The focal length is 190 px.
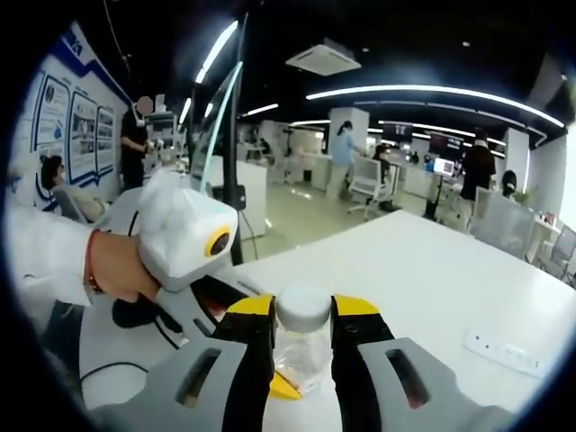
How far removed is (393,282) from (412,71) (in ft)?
12.956

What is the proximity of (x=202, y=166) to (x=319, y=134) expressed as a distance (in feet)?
16.398

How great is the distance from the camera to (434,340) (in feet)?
0.645

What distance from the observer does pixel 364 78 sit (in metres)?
3.294

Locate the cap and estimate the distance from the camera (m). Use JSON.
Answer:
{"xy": [301, 308], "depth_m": 0.094}

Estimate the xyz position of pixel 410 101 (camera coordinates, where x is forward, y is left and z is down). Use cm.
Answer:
(394.4, -309.5, -299.4)

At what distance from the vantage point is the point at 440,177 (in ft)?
8.799

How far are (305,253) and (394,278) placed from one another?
0.739 feet

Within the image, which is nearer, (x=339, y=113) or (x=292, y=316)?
(x=292, y=316)

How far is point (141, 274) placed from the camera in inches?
4.17

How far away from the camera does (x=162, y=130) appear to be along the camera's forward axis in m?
3.361

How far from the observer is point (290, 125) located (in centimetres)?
491.8

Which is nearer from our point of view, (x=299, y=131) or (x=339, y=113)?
(x=339, y=113)

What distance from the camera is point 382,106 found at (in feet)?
14.737

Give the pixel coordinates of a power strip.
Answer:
(504, 353)

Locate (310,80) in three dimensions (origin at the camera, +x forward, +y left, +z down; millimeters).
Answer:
(3775, -274, -3078)

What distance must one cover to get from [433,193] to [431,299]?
3.738 m

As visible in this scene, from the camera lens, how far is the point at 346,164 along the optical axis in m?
3.210

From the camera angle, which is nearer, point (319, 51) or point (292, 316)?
point (292, 316)
